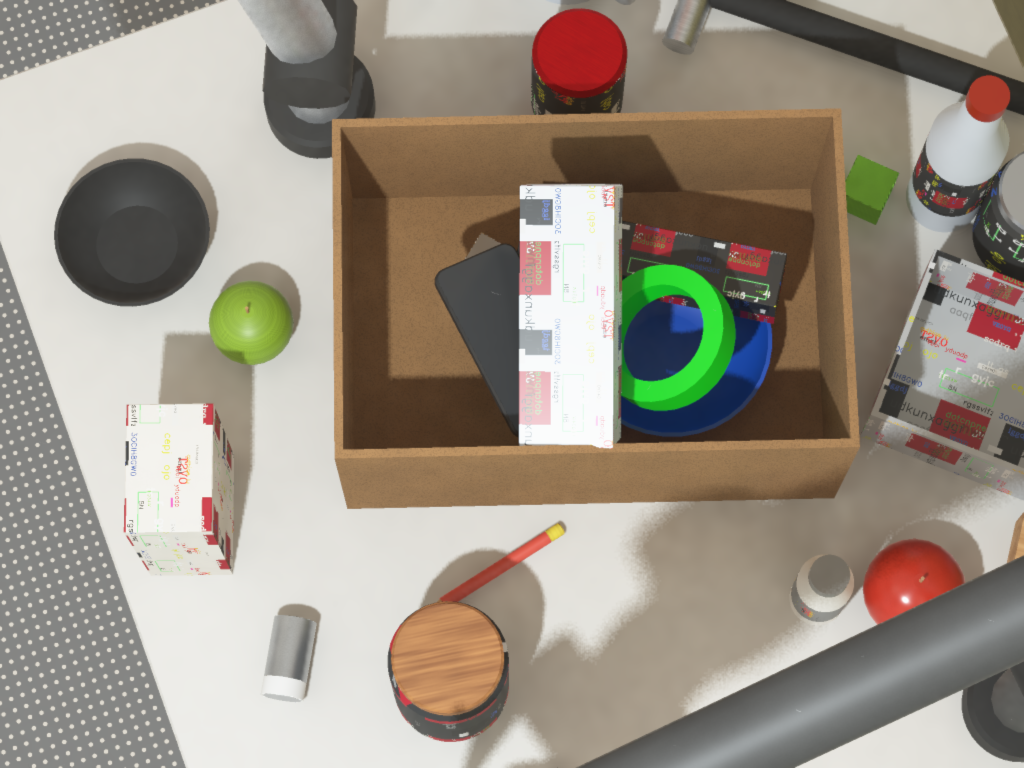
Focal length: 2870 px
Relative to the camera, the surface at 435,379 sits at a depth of 2.26 metres.
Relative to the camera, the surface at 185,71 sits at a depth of 2.33 metres.
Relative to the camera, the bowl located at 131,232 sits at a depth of 2.29 metres.
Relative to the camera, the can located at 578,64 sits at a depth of 2.21 metres.
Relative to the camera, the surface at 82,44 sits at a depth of 3.26 metres.
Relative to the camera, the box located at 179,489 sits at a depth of 2.07 metres.
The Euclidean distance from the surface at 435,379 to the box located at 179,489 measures 0.27 metres.
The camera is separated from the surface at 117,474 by 2.24 metres.
